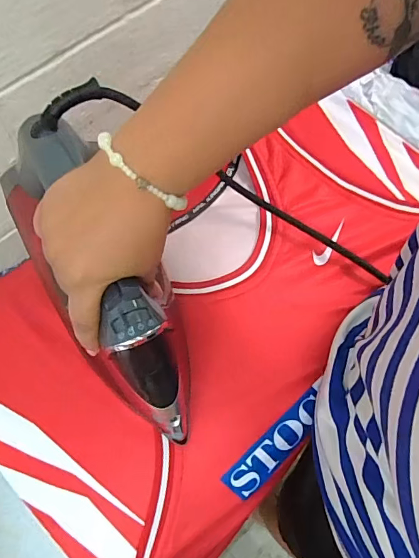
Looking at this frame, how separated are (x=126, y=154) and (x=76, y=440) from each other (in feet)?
0.900

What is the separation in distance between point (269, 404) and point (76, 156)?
0.939 ft

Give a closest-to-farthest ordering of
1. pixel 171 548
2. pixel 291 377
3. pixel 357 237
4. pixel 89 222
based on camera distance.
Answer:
pixel 89 222 < pixel 171 548 < pixel 291 377 < pixel 357 237

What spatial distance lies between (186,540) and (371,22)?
40.7cm

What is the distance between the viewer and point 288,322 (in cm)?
45.5

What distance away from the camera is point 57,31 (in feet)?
1.695

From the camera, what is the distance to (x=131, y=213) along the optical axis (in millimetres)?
283

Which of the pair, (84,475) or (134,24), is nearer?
(84,475)

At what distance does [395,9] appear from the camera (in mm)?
223

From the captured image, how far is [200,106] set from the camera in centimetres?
25.4

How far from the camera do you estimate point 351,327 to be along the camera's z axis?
0.408m

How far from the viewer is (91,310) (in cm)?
30.6

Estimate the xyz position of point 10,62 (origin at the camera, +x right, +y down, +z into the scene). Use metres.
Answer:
(-0.214, -0.231, 0.498)

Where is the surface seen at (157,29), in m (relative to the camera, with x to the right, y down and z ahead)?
(-0.068, -0.329, 0.614)

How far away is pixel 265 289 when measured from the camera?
466 millimetres

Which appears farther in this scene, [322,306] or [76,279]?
[322,306]

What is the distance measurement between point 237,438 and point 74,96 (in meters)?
0.326

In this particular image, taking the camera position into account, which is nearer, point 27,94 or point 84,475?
point 84,475

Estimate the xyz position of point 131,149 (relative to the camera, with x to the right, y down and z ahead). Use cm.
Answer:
(-4.6, -7.5, 26.6)

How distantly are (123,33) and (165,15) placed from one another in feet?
0.224

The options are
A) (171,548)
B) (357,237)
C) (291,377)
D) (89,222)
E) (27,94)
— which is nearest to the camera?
(89,222)

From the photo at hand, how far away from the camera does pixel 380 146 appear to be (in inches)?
21.22

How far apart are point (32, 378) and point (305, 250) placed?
1.031 ft
